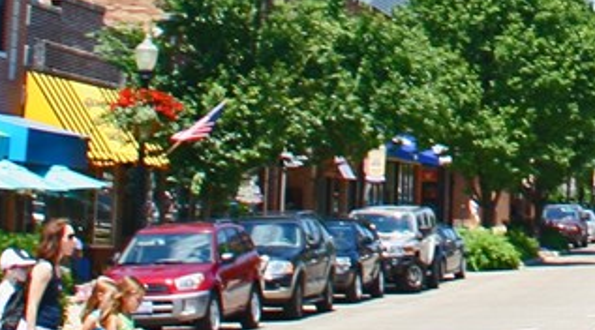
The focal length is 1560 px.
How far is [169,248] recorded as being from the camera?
83.5ft

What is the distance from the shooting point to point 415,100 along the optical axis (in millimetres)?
41364

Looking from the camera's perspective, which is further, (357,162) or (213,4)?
(357,162)

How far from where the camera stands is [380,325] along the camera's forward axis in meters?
27.3

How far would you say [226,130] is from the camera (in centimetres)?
3191

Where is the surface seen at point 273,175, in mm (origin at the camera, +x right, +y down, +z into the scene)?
(-723, 307, 46211)

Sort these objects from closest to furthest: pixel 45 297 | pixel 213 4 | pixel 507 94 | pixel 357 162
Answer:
pixel 45 297 < pixel 213 4 < pixel 357 162 < pixel 507 94

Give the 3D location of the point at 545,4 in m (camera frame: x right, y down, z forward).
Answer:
(8.36, -5.42, 52.47)

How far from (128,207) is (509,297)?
9420mm

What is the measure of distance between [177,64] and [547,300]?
9454 mm

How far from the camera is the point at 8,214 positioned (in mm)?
31692

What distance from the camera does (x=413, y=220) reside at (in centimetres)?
3878

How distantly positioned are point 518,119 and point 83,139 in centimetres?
2358

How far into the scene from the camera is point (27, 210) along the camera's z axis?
1276 inches

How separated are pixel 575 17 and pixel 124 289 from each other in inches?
1781

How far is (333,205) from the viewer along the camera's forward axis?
54782mm

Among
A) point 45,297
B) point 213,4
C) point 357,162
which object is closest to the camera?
point 45,297

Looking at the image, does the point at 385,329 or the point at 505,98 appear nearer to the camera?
the point at 385,329

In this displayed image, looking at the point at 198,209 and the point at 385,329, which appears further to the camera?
the point at 198,209

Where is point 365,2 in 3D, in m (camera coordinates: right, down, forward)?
(2.45, -5.87, 56.37)

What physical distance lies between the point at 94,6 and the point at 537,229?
3038 cm

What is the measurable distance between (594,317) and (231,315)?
22.9ft

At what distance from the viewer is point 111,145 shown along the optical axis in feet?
111
